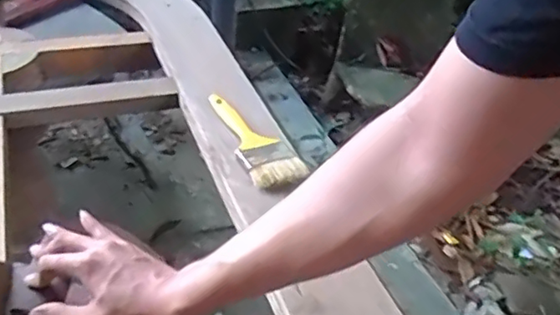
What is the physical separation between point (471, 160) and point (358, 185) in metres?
0.078

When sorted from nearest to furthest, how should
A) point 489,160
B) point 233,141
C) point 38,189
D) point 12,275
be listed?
point 489,160 → point 12,275 → point 233,141 → point 38,189

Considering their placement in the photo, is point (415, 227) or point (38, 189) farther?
point (38, 189)

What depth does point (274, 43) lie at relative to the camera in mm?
2195

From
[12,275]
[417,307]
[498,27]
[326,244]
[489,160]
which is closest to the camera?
[498,27]

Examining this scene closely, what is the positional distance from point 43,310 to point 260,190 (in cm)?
28.8

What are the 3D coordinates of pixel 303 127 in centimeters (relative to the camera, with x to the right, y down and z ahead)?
(6.5, -9.3, 182.3)

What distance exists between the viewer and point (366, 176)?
45.0cm

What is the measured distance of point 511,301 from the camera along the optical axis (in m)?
1.510

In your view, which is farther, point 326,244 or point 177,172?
point 177,172

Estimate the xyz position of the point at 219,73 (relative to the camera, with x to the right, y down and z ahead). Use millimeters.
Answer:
(-95, -132, 920)

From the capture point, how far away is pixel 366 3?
1.886 meters

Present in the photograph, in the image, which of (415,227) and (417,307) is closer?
(415,227)

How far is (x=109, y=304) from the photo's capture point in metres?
0.519

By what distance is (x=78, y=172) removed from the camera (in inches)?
67.48

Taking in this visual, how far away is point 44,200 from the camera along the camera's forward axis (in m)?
1.219

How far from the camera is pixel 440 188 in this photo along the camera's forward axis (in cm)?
43.0

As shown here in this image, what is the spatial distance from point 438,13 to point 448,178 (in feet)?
5.253

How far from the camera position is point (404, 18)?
1841mm

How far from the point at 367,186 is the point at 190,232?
122.1 centimetres

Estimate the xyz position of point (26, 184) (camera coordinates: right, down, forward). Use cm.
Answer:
(-51.5, 5.6, 115.7)

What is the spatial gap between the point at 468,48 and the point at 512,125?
0.068m

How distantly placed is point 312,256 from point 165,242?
1.165 metres
